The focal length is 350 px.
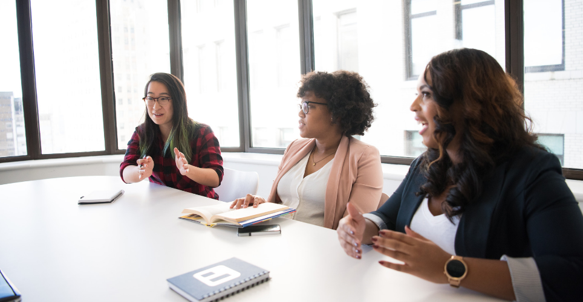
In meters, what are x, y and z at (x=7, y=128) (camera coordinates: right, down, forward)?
(-3.02, -0.24, 3.76)

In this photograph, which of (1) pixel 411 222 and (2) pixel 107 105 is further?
(2) pixel 107 105

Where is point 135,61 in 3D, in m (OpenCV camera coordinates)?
(-1.93, -1.11, 4.38)

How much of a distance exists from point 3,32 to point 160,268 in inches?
161

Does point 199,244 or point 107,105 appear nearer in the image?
point 199,244

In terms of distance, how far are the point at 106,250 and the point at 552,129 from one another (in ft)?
8.40

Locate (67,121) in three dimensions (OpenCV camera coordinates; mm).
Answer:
(-2619, -350, 4141)

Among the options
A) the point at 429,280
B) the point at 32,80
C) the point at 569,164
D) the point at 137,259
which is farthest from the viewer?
the point at 32,80

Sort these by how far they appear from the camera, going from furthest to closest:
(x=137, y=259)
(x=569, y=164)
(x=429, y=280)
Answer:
(x=569, y=164), (x=137, y=259), (x=429, y=280)

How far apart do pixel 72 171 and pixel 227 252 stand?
11.7 ft

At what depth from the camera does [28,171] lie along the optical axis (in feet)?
12.0

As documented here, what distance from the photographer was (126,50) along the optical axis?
4.33 metres

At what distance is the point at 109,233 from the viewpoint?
1.36 m

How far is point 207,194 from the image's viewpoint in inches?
91.2

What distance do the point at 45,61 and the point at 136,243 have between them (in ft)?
12.3

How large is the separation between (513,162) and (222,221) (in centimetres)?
102

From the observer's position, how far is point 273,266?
101 centimetres

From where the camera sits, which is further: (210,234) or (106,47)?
(106,47)

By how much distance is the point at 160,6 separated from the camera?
4359 mm

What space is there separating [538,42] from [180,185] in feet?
8.15

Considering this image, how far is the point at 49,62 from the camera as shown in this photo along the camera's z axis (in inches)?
157

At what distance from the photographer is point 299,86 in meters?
2.12

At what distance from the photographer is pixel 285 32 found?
154 inches
